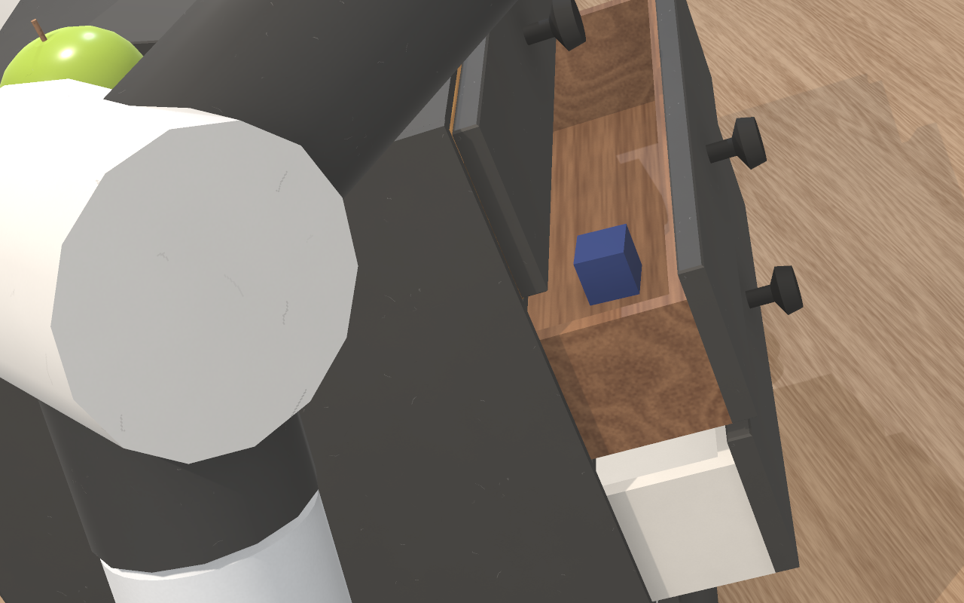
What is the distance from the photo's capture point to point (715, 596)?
0.960m

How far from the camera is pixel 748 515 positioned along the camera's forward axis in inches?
32.04

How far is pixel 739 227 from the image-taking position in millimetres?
1021

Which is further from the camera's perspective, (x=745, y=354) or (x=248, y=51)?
(x=745, y=354)

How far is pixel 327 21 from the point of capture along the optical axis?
404 millimetres

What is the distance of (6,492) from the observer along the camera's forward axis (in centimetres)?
81.6

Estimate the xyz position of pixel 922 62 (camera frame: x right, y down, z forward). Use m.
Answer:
(0.357, -0.193, 1.386)

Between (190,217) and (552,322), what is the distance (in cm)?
53.5

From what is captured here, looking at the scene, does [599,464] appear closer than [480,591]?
No

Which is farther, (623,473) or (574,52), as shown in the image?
(574,52)

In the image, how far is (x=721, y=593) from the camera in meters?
0.980

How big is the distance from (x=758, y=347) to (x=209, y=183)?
593 mm

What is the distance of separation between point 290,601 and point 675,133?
464 mm

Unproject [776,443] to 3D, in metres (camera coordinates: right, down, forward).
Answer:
(0.153, 0.073, 0.884)

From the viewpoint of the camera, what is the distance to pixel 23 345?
0.378 m

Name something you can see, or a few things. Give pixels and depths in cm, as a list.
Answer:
- block (608, 264): 88.3 cm

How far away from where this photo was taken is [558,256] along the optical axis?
95.2 centimetres

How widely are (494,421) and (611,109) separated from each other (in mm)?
345
